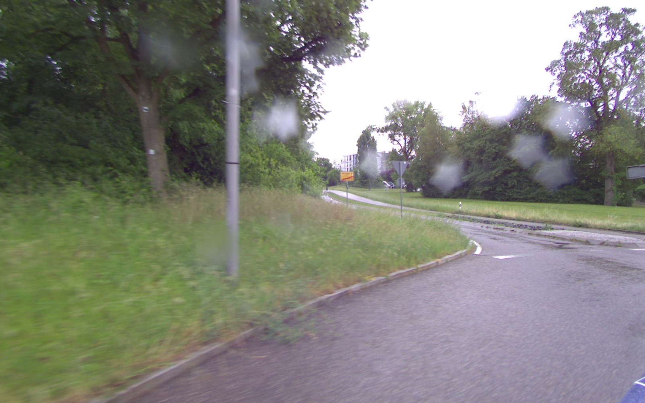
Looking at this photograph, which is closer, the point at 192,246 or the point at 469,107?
the point at 192,246

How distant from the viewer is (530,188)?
163 feet

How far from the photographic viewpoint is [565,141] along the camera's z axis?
147 ft

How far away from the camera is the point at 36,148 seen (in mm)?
11738

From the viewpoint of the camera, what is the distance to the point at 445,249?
8.88m

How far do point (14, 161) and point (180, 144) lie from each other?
9307 millimetres

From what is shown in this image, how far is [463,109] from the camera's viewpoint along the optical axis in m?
61.7

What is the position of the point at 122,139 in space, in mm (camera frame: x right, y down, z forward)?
(-7532, -2257, 14967)

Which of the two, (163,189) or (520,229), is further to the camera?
(520,229)

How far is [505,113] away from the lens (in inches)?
2162

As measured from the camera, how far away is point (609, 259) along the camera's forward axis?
30.7ft

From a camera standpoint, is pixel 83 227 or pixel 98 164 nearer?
pixel 83 227

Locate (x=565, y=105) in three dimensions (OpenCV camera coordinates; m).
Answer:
(25.81, -9.82, 40.51)

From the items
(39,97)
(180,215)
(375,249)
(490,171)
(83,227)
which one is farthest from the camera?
(490,171)

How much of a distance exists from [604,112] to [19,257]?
52.9 m

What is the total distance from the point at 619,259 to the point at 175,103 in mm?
11836

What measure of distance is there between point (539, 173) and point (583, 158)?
687 centimetres

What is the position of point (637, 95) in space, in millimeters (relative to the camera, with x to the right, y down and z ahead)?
(35390, -11429, 42600)

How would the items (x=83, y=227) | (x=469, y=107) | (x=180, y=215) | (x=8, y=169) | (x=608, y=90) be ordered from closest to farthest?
(x=83, y=227) < (x=180, y=215) < (x=8, y=169) < (x=608, y=90) < (x=469, y=107)

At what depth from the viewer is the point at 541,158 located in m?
53.1

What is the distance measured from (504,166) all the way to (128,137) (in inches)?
1895

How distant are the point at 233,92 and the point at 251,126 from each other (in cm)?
1545

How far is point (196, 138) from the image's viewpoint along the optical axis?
20245 mm
